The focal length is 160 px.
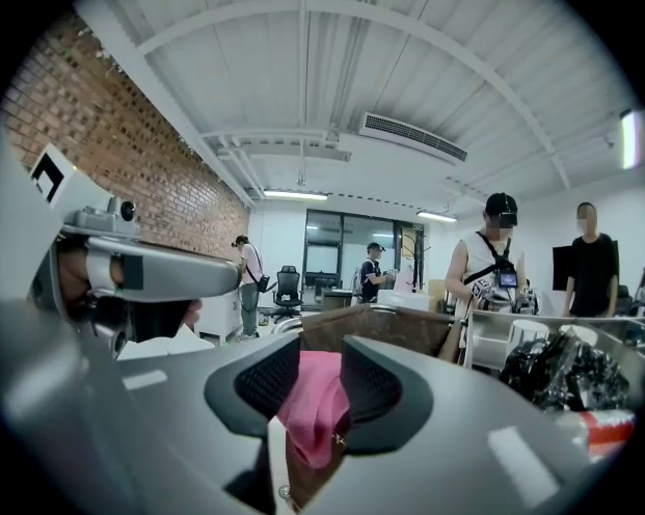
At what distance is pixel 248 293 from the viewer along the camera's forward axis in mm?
2254

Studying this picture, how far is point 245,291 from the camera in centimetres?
224.6

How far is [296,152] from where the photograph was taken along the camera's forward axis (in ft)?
7.822

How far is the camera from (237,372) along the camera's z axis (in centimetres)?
5.7

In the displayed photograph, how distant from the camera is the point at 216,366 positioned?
0.056 metres
